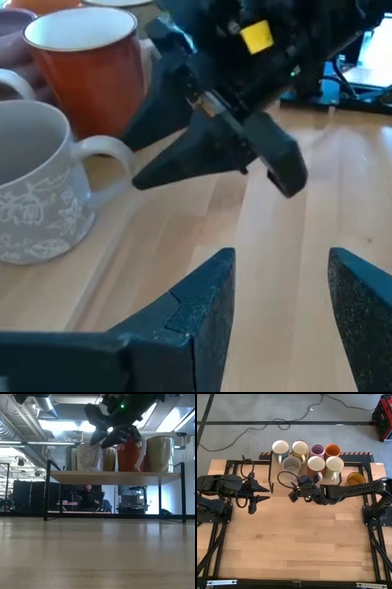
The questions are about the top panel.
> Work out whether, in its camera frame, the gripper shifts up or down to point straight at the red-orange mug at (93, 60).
up
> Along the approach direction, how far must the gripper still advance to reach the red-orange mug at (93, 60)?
19.9 cm
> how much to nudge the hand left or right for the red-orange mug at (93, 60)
13.2 cm left
